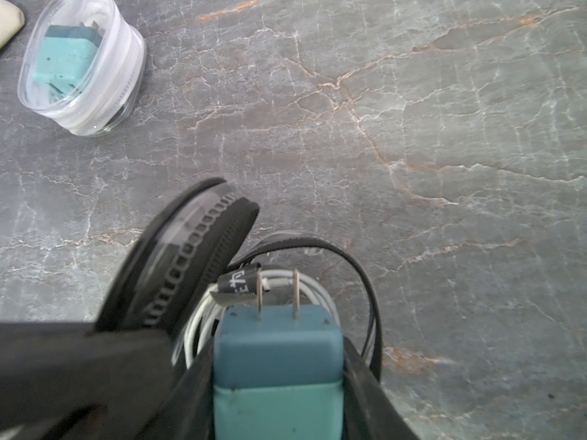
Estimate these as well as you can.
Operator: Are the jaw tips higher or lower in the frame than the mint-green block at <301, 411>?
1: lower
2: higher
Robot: 2
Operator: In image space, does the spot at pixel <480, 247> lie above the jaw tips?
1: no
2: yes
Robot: 2
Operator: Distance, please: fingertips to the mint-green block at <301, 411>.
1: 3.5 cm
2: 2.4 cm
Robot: 2
